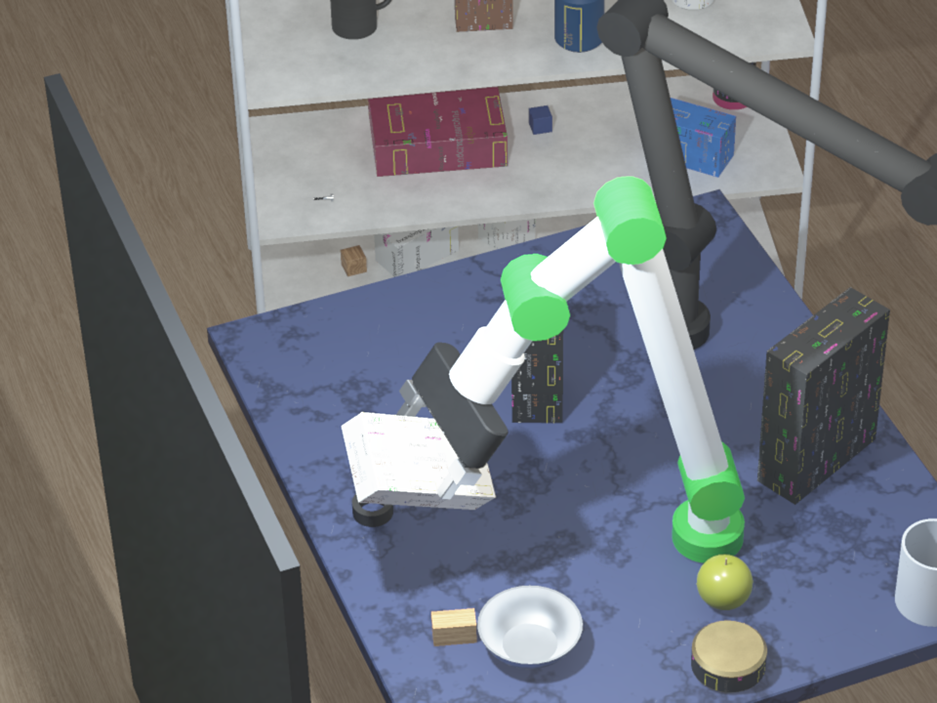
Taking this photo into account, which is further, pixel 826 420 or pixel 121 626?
pixel 121 626

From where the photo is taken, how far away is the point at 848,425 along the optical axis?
11.154 ft

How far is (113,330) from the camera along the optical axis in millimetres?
3326

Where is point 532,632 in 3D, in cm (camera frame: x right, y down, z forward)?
(7.4, 32.3, 324.7)

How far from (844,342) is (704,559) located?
304 millimetres

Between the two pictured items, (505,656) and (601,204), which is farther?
(505,656)

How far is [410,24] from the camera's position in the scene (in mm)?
4316

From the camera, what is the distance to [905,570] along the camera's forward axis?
3.219m

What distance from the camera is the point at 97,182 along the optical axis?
3.172 m

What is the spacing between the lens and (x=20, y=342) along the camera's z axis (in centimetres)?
460.1

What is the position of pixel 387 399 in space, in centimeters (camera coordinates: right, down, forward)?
(-10.2, 6.1, 354.5)

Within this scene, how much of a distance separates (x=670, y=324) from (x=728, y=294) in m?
0.614

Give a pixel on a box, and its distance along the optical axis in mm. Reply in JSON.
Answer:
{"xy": [406, 463], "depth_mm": 3157}

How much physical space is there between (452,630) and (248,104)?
1.214 metres

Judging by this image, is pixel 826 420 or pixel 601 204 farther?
pixel 826 420

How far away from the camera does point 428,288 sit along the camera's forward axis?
3701 millimetres

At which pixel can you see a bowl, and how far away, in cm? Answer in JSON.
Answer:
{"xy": [530, 626], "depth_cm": 325.3}

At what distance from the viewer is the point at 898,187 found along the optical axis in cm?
331.8

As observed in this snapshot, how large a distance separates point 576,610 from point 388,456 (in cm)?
28.9
